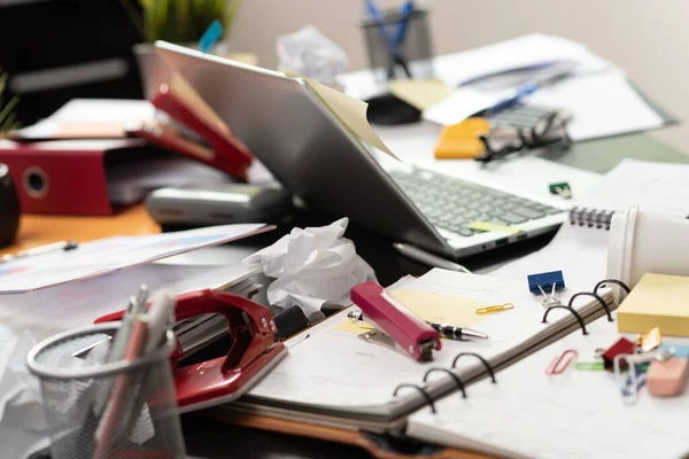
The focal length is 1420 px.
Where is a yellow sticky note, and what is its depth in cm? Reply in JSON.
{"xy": [431, 310], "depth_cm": 90.4}
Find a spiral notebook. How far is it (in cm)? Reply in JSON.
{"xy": [378, 372], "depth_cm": 83.2}
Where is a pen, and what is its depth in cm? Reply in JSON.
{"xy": [438, 327], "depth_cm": 86.7}
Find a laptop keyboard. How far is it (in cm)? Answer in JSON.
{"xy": [465, 202], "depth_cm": 115.5}
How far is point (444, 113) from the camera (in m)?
1.449
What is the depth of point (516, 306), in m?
0.894
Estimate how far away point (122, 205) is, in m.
1.359
